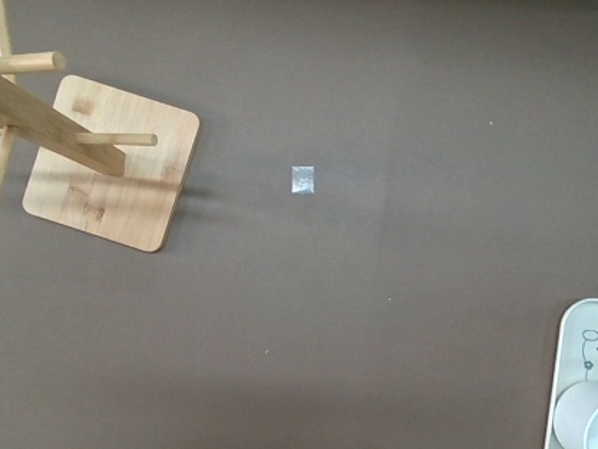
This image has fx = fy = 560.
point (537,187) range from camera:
24.5 inches.
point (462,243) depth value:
24.3 inches.
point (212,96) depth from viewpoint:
24.9 inches.
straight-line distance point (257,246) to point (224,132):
5.2 inches.
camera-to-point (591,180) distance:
24.5 inches.
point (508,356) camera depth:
23.8 inches.
